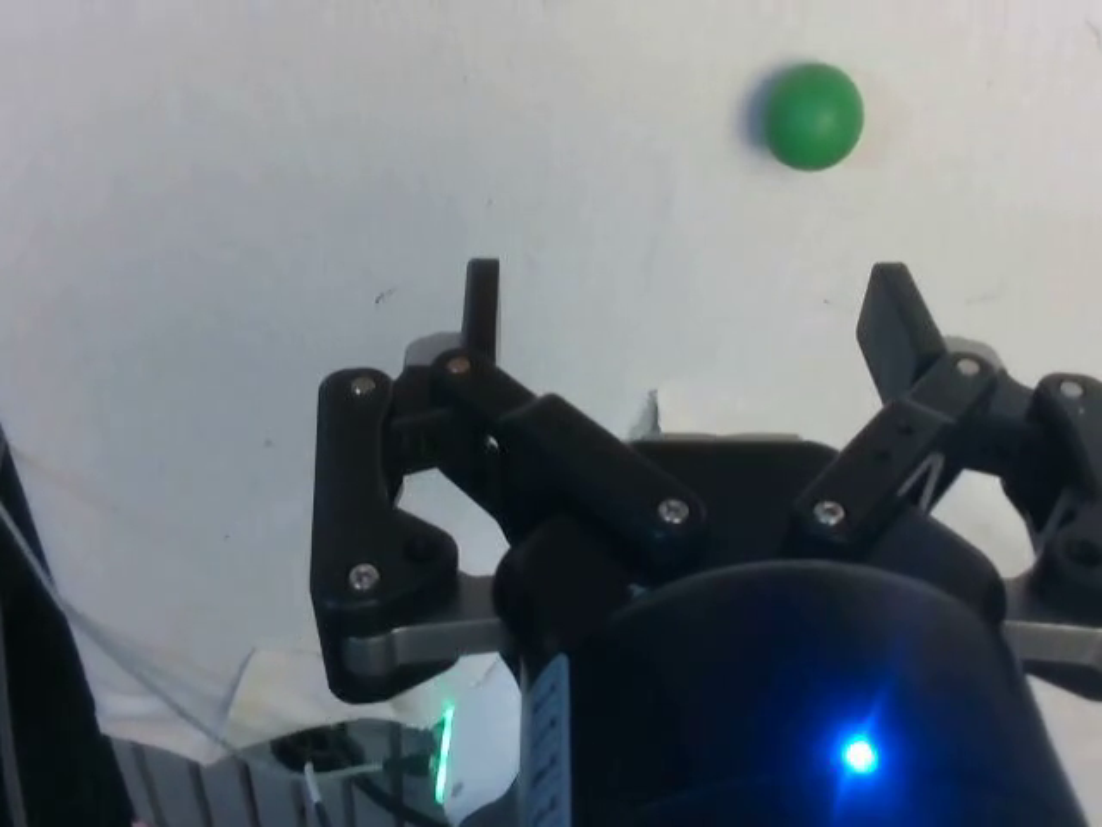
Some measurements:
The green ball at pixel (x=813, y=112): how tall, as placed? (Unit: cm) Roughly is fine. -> It stands 4 centimetres high.
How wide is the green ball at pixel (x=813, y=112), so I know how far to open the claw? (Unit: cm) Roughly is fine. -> 4 centimetres wide.
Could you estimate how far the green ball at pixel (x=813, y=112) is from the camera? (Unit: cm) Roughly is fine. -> It's 44 centimetres away.
